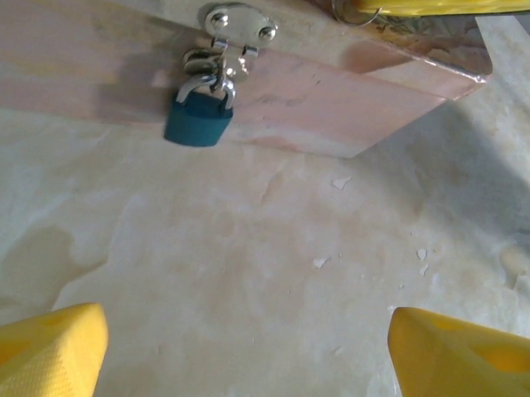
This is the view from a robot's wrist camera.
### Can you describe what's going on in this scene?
A pale pinkish box with a metal hasp and a teal padlock sits on a cream, marbled-looking surface. Two yellow gripper fingers reach in from the bottom corners, and part of another yellow object shows at the top right. A few small pale flakes are scattered on the surface.

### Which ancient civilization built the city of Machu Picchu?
The Inca built Machu Picchu in the 15th century.

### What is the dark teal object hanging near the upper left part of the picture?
A padlock

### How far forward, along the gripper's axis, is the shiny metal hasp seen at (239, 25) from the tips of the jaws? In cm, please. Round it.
4 centimeters

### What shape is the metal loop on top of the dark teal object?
A U shape

